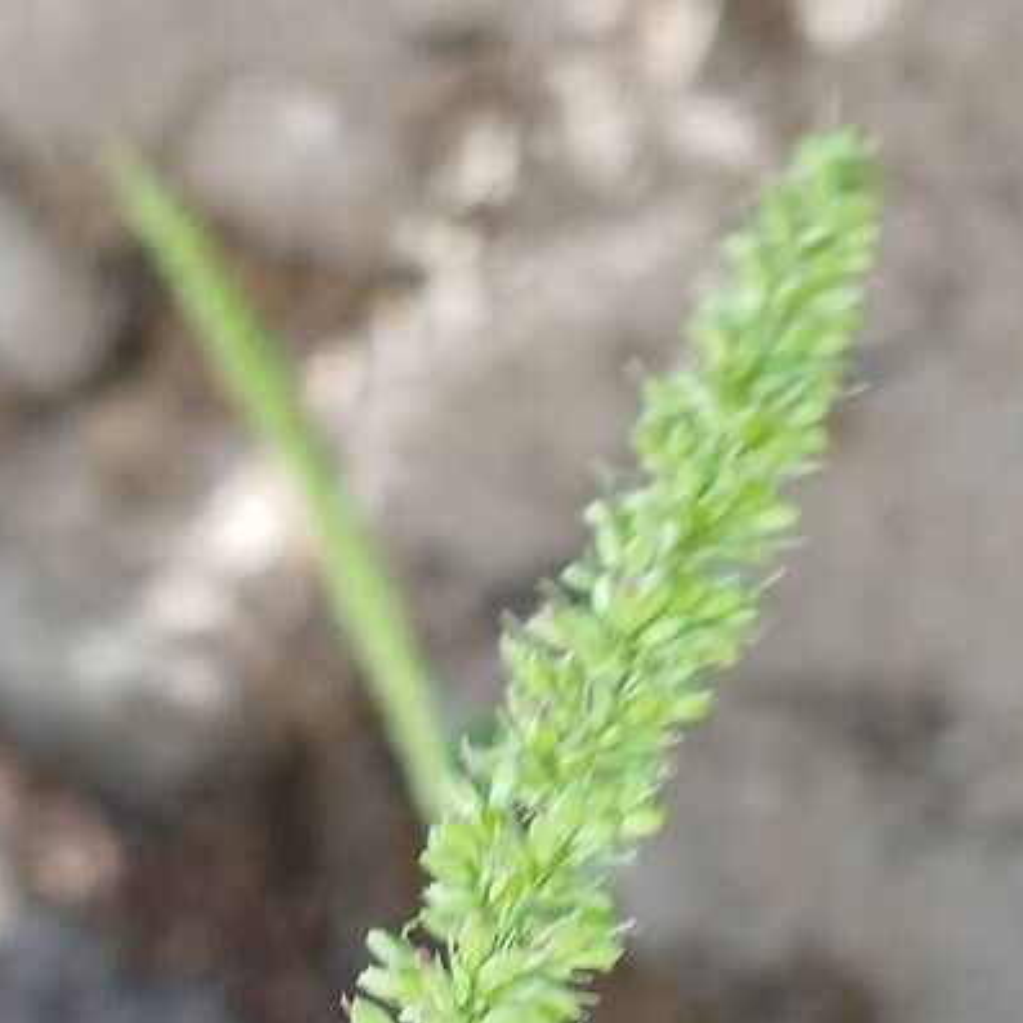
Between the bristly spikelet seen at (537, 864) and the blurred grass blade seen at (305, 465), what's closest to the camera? the bristly spikelet
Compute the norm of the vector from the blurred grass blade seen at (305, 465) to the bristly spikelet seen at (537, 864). approximately 8.8 cm
